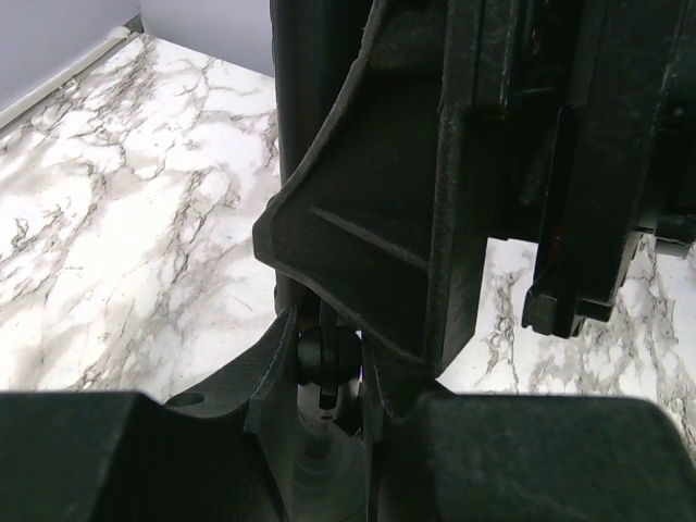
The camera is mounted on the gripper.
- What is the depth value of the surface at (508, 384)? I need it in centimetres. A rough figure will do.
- 34cm or so.
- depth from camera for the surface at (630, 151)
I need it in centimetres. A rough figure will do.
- Maybe 7cm.
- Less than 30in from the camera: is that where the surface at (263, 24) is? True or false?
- true
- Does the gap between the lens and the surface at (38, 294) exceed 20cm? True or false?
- true
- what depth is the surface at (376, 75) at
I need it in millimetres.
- Around 84mm.
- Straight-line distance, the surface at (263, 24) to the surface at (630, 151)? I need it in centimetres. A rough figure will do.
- About 53cm, straight-line.
